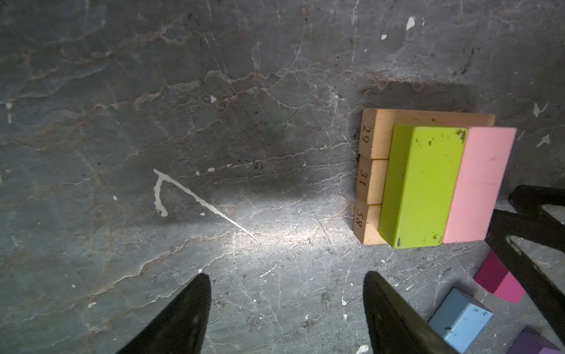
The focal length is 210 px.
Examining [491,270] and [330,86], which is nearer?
[330,86]

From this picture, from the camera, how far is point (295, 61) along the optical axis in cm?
10.5

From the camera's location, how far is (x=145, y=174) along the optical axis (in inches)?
4.36

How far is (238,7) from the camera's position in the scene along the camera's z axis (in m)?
0.10

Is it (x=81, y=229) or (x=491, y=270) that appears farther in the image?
(x=491, y=270)

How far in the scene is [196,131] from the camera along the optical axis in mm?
108

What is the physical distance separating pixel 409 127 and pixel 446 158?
0.02 meters

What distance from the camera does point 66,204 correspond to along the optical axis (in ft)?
0.36

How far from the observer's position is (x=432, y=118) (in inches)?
4.30

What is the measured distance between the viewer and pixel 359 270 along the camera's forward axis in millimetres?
149

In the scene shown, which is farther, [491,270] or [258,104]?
[491,270]

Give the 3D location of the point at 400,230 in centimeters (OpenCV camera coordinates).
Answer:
(6.1, 2.6, 10.8)

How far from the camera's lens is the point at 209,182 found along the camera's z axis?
0.12 m

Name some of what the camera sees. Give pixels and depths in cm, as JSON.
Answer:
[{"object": "lime block", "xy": [418, 188], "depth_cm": 10.2}]

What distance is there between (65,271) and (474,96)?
0.26 metres

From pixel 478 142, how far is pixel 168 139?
15.5 cm

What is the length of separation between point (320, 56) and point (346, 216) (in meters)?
0.09

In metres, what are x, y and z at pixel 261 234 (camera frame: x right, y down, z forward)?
(-0.013, 0.032, 0.130)
